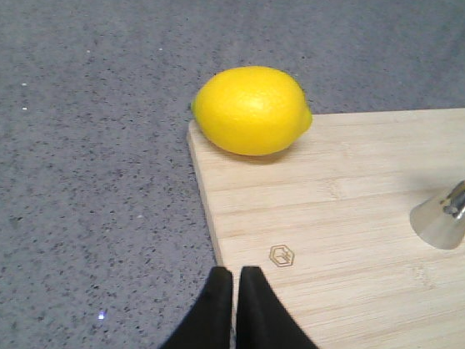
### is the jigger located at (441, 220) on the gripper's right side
yes

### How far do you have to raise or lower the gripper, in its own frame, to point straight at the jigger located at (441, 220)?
59 mm down

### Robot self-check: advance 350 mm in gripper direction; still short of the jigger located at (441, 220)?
no

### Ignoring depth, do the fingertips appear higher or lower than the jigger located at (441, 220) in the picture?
lower

